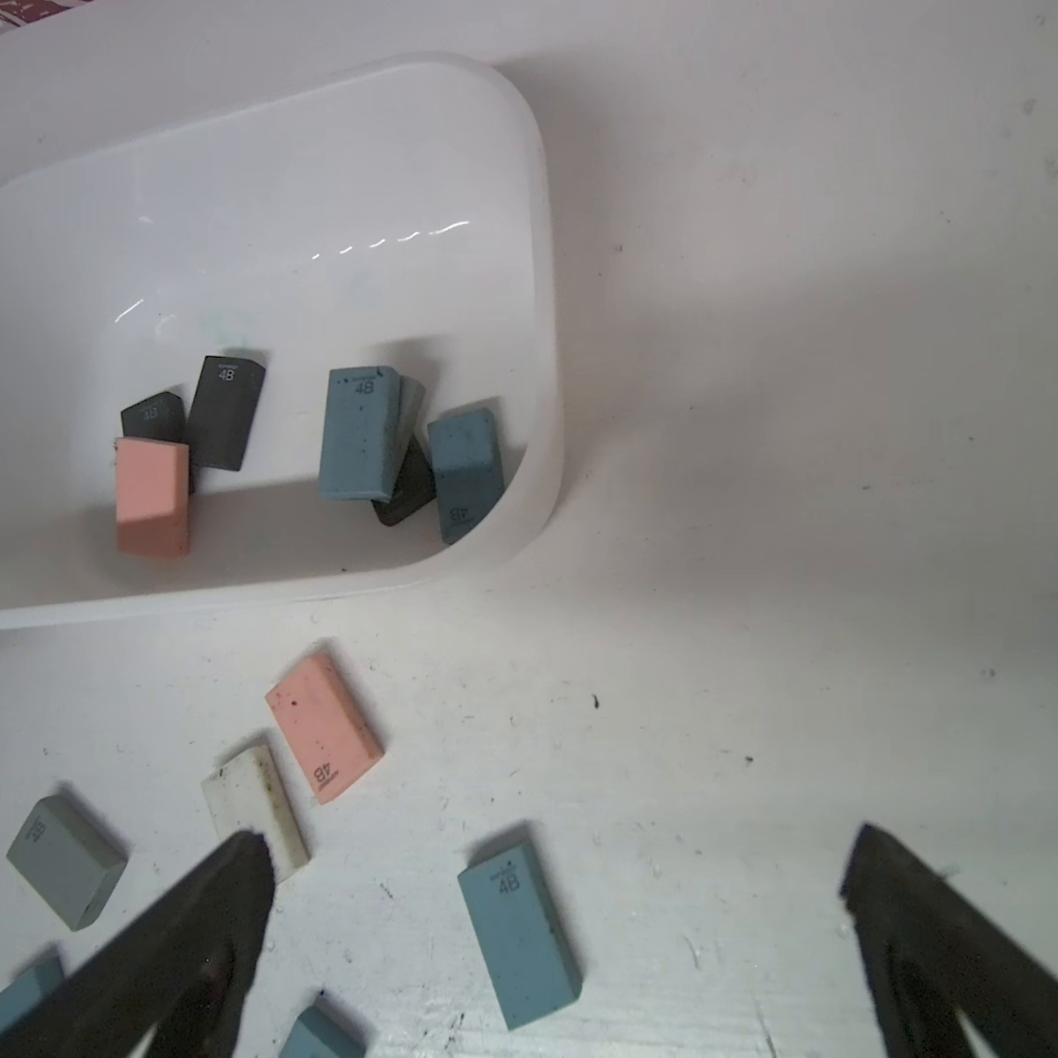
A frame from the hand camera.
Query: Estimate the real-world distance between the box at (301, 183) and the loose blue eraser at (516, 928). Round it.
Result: 26 centimeters
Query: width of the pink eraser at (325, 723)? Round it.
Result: 3 centimeters
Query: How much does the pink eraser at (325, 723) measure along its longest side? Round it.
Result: 5 centimeters
